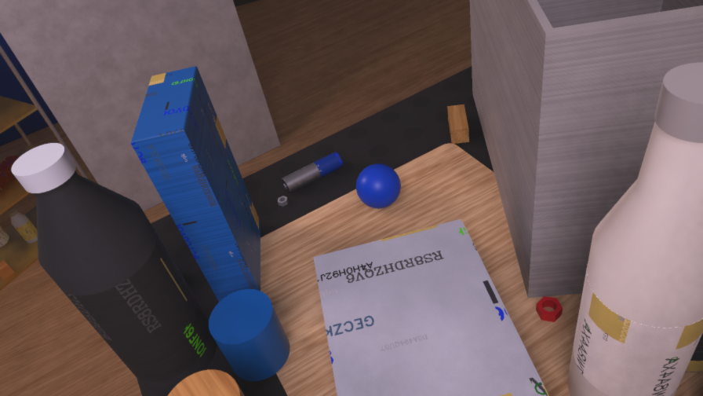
depth to point (343,182) = 0.564 m.
sensor-to-battery seen at (312,172) distance = 0.561 m.
measured depth of the cylinder seen at (249,335) = 0.376 m.
the bottle seen at (115,270) depth estimate = 0.332 m.
viewer distance to the ball seen at (378,186) = 0.492 m.
depth of point (345,61) = 2.657 m.
the cylinder seen at (249,335) distance from the battery seen at (312,172) = 0.224 m.
point (128,115) z distance from camera = 1.833 m.
